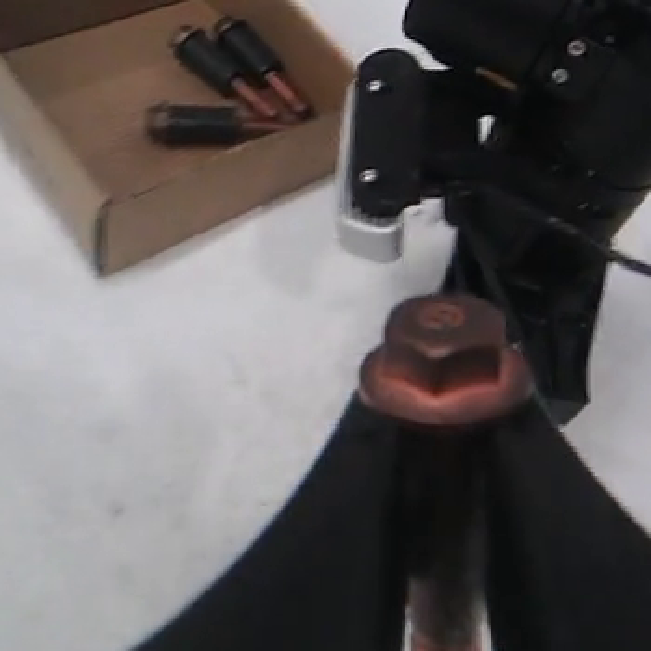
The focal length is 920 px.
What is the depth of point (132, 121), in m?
0.482
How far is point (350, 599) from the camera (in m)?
0.071
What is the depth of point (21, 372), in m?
0.379
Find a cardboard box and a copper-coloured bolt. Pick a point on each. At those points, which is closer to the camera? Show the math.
Cardboard box: at (211, 186), depth ≈ 42.5 cm
Copper-coloured bolt: at (445, 352), depth ≈ 10.1 cm
Compare the depths: 10.1 < 42.5
Answer: copper-coloured bolt
